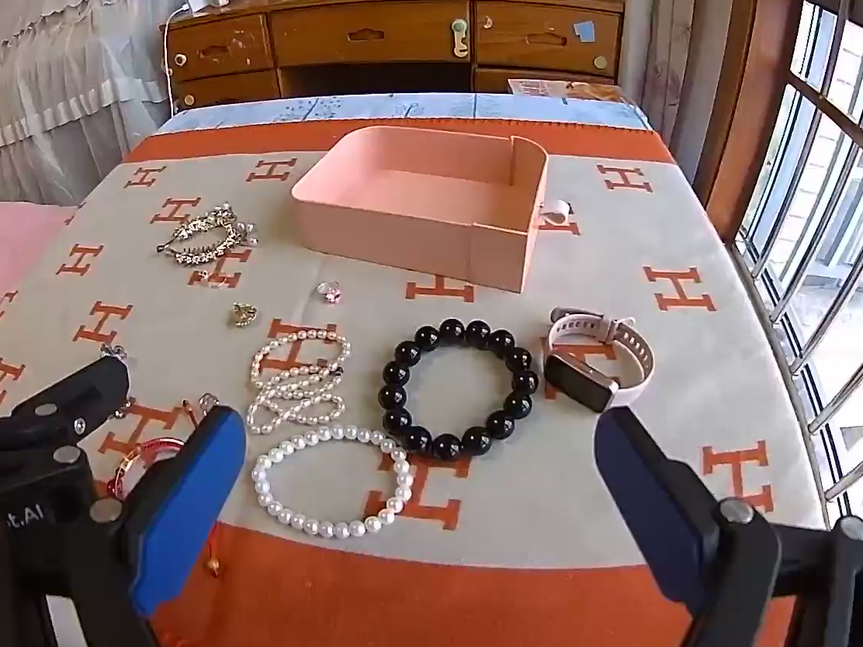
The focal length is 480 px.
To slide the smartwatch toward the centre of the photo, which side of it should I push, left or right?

Right

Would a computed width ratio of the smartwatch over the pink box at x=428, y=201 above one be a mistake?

Yes

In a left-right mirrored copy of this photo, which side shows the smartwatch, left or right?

Left

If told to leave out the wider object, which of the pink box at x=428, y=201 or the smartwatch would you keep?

The smartwatch

